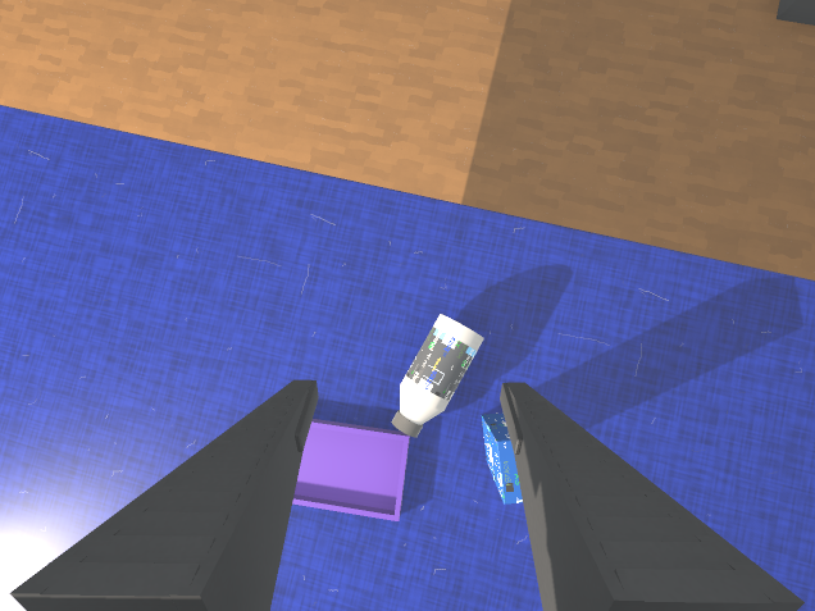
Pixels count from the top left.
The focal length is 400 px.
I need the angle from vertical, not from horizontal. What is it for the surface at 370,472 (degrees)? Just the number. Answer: 90
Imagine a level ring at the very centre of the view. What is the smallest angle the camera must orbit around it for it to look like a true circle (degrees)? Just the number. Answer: 7
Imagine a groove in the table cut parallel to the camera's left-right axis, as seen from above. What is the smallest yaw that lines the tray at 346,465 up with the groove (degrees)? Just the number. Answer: 7
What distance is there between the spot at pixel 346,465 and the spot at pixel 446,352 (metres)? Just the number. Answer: 0.169
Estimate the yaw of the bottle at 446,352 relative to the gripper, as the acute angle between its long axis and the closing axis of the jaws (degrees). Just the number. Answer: 61
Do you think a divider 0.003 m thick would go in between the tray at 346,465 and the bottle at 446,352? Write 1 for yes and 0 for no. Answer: 1
